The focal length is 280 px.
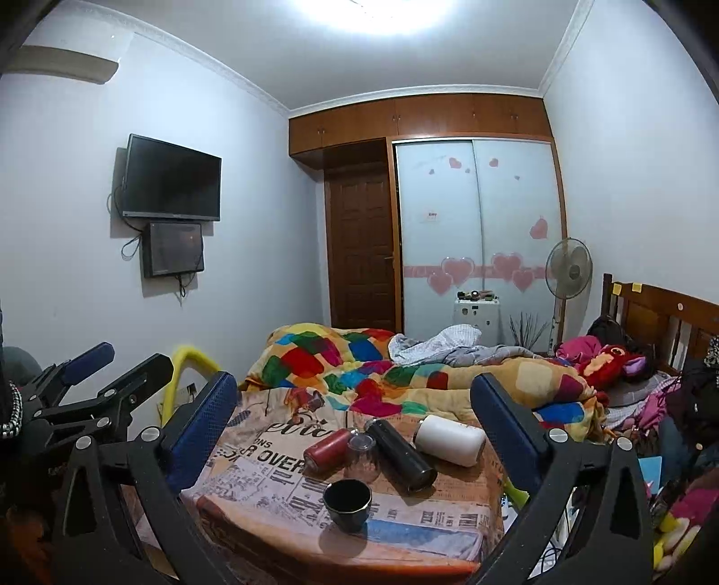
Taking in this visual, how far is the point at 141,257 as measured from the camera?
1.15 m

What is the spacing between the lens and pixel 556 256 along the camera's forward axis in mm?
1485

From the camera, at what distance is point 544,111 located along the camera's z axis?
1664 millimetres

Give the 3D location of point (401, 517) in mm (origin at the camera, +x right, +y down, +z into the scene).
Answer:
(88, 375, 360)

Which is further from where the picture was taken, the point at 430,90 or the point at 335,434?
the point at 430,90

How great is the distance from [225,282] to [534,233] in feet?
8.13

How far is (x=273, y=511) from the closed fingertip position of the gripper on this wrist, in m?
0.46

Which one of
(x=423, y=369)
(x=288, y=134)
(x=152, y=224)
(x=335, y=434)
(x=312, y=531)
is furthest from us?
(x=288, y=134)

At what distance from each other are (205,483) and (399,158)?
2570mm

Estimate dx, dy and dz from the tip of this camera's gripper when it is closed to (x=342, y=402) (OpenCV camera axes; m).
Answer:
(-0.030, 0.337, 0.822)

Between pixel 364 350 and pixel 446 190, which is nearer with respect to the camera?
pixel 364 350

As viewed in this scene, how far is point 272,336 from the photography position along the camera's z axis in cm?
143.3

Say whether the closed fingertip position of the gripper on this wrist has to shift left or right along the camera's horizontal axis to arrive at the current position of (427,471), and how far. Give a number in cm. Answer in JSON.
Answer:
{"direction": "right", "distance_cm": 13.3}

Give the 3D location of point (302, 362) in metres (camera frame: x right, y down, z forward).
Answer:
(-0.191, 0.255, 1.080)

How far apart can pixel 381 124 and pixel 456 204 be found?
3.329 ft

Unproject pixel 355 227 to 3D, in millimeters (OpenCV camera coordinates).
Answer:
(57, -800, 3103)

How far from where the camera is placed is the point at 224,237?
1.78 m

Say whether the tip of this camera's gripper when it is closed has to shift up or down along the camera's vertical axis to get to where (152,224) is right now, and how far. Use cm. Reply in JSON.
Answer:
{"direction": "up", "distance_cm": 41.2}

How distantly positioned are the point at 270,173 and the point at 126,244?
1.53 m

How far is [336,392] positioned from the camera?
1040 millimetres

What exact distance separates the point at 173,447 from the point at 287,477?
20.10 inches

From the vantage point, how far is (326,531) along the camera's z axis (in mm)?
340

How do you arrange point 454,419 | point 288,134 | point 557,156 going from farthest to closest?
1. point 288,134
2. point 557,156
3. point 454,419

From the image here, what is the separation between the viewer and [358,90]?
6.883 ft

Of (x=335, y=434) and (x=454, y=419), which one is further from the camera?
(x=454, y=419)

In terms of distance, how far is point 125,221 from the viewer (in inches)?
40.31

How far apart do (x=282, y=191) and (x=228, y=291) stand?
119.2 cm
